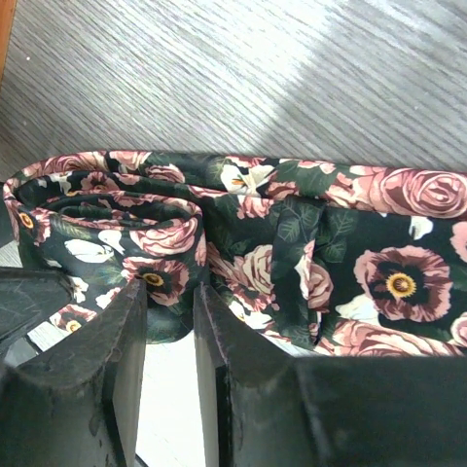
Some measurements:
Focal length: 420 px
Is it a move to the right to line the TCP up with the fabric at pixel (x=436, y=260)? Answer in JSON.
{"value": true}
